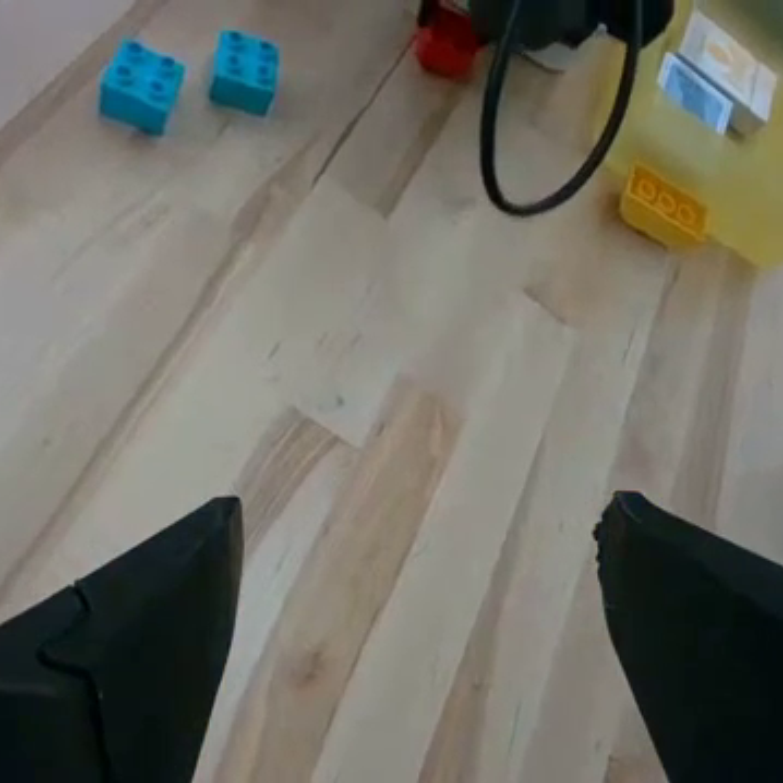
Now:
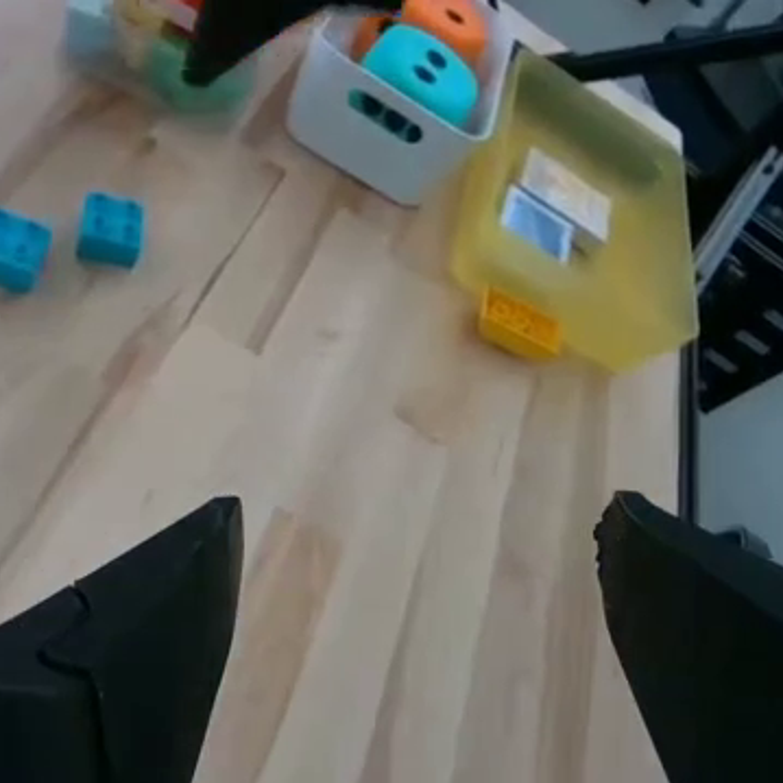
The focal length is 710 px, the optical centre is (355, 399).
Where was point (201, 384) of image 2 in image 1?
[330, 243]
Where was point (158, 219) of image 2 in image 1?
[292, 62]
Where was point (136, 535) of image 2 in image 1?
[262, 387]
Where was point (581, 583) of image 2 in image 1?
[703, 484]
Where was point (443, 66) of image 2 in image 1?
out of view
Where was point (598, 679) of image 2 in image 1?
hidden
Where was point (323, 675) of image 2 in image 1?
[438, 542]
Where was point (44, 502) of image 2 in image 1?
[176, 346]
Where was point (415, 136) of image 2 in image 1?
out of view
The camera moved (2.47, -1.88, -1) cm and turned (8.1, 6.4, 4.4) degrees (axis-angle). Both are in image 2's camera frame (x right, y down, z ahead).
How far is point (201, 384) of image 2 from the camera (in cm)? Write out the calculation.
Match in image 1: (330, 243)
Lens distortion: small
With the camera's turn undone = (330, 243) rotated by (-8.1, -6.4, -4.4) degrees = (243, 350)
Parallax in x = 243 − 201 = 42 px
Pixels from centre = 243 − 355 = -112 px
Depth = (focal length × move right − pixels from centre × move ahead) / parallax = (710 × 2.47 − (-112) × (-1)) / 42 = (1753.7 − 112) / 42 = 1641.7 / 42 = 39.1 cm
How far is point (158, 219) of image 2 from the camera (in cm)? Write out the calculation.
Match in image 1: (292, 62)
Lens distortion: small
With the camera's turn undone = (292, 62) rotated by (-8.1, -6.4, -4.4) degrees = (195, 182)
Parallax in x = 195 − 158 = 37 px
Pixels from centre = 195 − 355 = -160 px
Depth = (focal length × move right − pixels from centre × move ahead) / parallax = (710 × 2.47 − (-160) × (-1)) / 37 = (1753.7 − 160) / 37 = 1593.7 / 37 = 43.1 cm
